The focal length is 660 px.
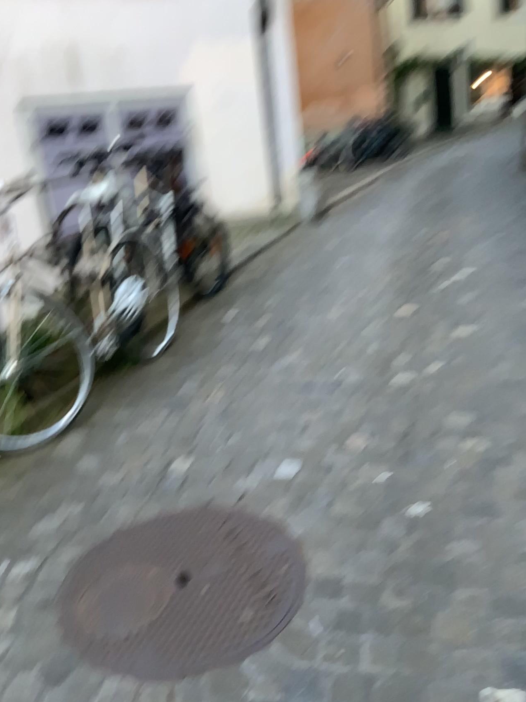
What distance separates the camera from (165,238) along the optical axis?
163 inches

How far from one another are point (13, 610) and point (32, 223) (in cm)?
163

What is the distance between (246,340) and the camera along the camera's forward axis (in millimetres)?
3950

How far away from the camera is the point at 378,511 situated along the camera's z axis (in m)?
2.19

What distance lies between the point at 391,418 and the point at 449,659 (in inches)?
51.8

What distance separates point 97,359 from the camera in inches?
136

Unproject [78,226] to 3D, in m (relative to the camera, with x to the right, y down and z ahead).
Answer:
(-1.04, -0.70, 3.70)

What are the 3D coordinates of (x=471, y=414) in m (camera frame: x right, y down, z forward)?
(0.87, 0.27, 2.76)

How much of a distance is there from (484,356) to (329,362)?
0.77m

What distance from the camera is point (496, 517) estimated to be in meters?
2.09

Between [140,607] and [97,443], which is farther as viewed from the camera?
[97,443]

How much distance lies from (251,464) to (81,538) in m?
0.70

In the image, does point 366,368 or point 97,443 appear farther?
point 366,368

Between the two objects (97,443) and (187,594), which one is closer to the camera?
(187,594)

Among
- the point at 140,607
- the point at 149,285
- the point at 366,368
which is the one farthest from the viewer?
the point at 149,285

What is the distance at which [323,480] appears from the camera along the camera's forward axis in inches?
94.9

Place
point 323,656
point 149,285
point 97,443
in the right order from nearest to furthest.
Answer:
point 323,656
point 97,443
point 149,285

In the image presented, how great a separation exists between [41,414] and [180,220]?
201cm

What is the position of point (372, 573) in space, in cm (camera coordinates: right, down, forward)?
(32, 64, 191)

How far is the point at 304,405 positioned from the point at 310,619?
1.34 m

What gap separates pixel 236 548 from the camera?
2.10 metres

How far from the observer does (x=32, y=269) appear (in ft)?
10.1

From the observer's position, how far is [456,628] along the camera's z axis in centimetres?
167
